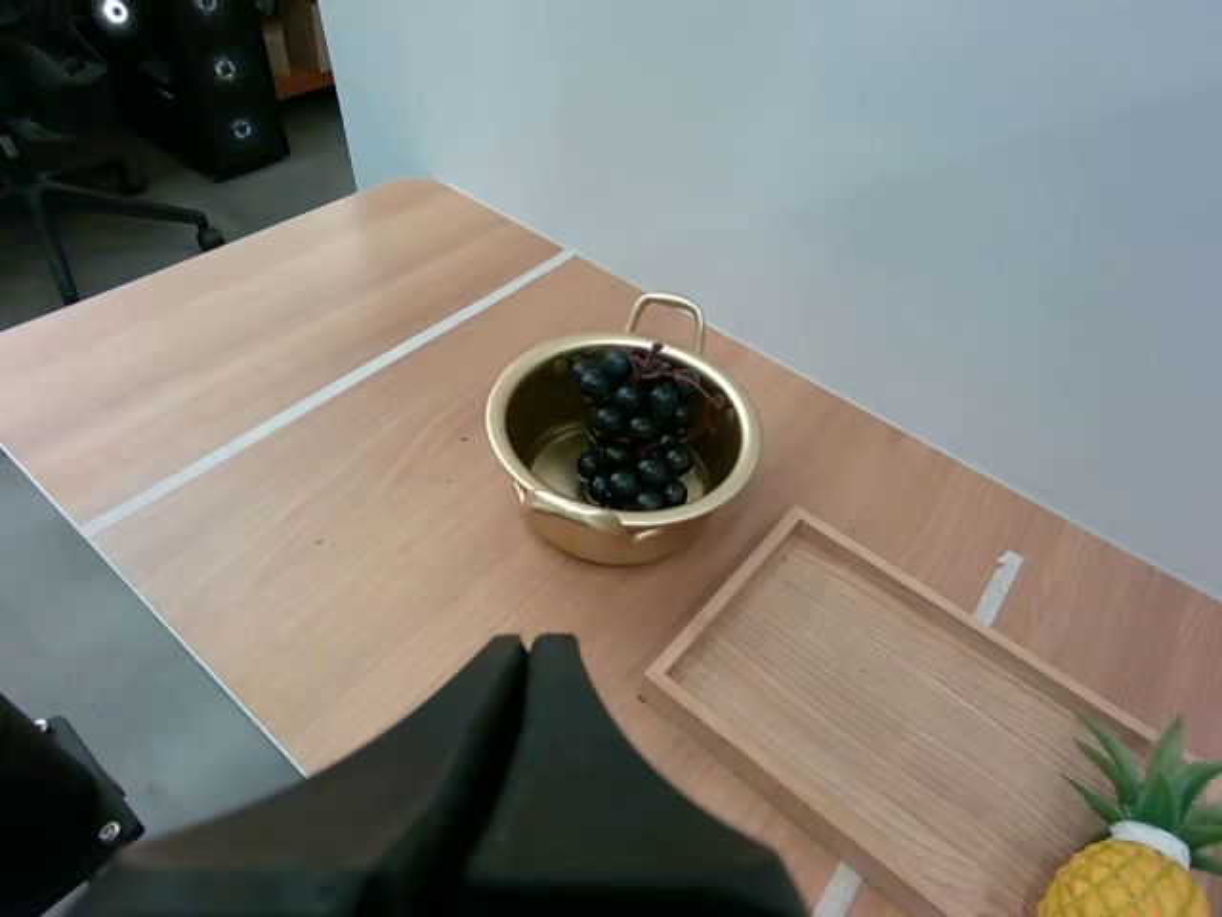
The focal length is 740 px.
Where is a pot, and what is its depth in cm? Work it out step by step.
Pixel: (543, 417)
Edges: (578, 337), (681, 548)
Apparent size = sqrt((681 - 578)^2 + (548 - 337)^2) = 235 px
Actual size: about 15.7 cm
Depth = focal length * actual size / apparent size = 740 * 15.7 / 235 = 49.4 cm
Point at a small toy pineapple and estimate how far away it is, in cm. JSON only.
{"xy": [1138, 868], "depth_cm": 30.5}
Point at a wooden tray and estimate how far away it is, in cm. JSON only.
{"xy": [896, 709], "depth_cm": 40.3}
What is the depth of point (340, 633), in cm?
41.1
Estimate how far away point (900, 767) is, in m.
0.38
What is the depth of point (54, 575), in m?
1.21
